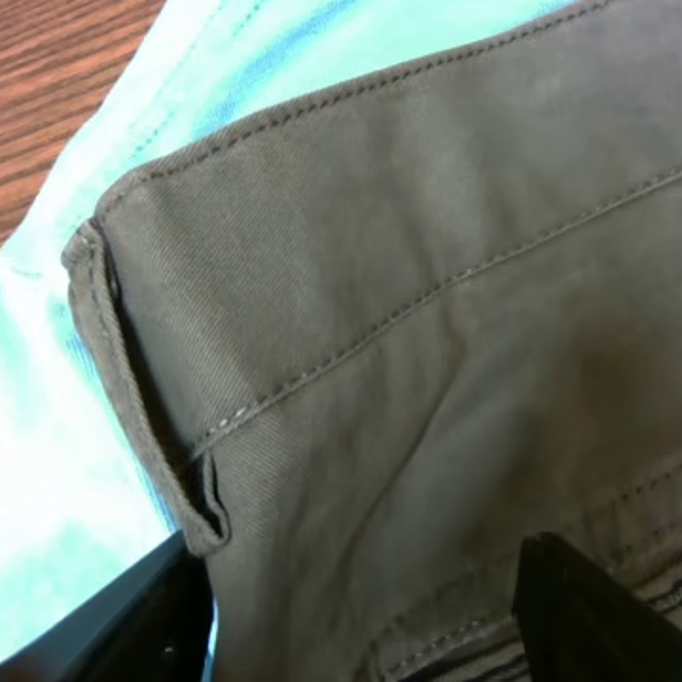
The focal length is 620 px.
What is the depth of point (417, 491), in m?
0.121
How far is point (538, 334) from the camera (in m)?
0.122
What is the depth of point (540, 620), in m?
0.086
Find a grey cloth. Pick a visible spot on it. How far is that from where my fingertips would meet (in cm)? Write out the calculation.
Where the fingertips would meet: at (362, 564), depth ≈ 9.5 cm
Grey cloth: at (548, 287), depth ≈ 12.2 cm
Forward = object depth - fingertip depth = 12.2 - 9.5 = 2.7 cm
Right of the fingertips ≈ 3.7 cm
Down from the fingertips ≈ -4.5 cm
Total distance = √(forward² + right² + down²) = √(2.7² + 3.7² + (-4.5)²) = 6.4 cm
